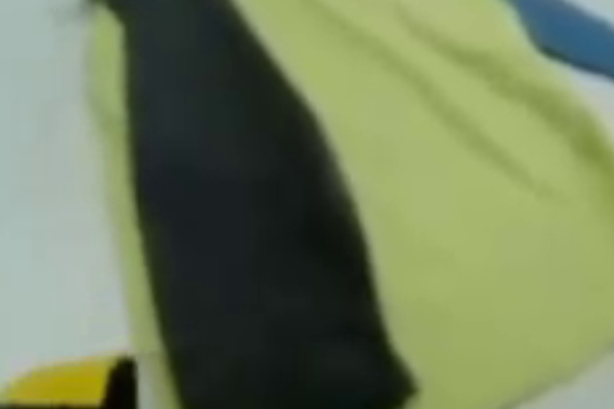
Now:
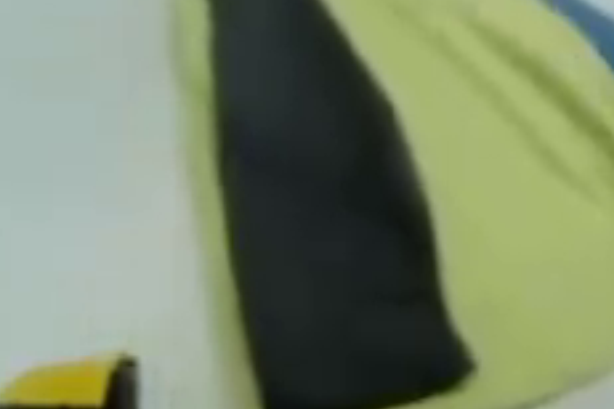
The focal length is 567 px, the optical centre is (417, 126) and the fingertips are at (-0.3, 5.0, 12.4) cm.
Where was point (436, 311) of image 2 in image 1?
[374, 336]
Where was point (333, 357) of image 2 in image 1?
[266, 392]
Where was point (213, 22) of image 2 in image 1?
[127, 49]
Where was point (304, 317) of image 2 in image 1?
[233, 354]
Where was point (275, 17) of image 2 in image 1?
[191, 35]
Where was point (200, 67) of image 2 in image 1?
[114, 99]
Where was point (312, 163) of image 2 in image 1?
[235, 189]
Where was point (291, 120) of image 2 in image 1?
[210, 144]
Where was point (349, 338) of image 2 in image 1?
[280, 371]
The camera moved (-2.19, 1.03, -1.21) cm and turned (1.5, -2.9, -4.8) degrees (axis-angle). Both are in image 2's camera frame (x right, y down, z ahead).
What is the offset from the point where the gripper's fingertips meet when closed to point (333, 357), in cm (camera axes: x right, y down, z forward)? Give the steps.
Same point in image 1: (266, 392)
Lens distortion: too large to triangulate
Depth ≈ 18.5 cm
Right of the camera ≈ -2.9 cm
Down from the camera ≈ 8.1 cm
From the fingertips = (right, down, depth) - fingertips = (-2.9, 8.1, 18.5) - (-0.3, 5.0, 12.4) = (-2.6, 3.1, 6.1) cm
Would the fingertips close on that exact spot? no
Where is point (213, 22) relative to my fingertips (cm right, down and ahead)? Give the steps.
Same point in image 1: (127, 49)
Lens distortion: too large to triangulate
Depth ≈ 26.5 cm
Right of the camera ≈ -10.1 cm
Down from the camera ≈ -5.2 cm
From the fingertips = (right, down, depth) - fingertips = (-10.1, -5.2, 26.5) - (-0.3, 5.0, 12.4) = (-9.8, -10.2, 14.1) cm
Would the fingertips close on that exact spot? no
